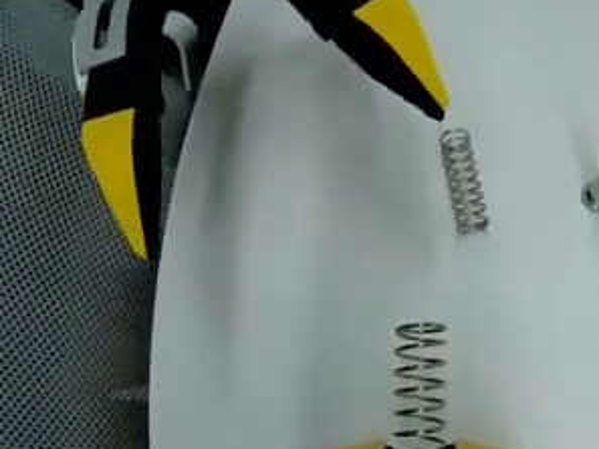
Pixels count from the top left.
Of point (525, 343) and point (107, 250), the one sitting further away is point (107, 250).
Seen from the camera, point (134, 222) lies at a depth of 130 millimetres.
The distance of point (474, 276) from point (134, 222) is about 142 millimetres.
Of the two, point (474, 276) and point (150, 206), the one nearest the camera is point (150, 206).
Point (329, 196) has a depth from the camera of 218 millimetres.
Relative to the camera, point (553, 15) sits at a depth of 234 millimetres.
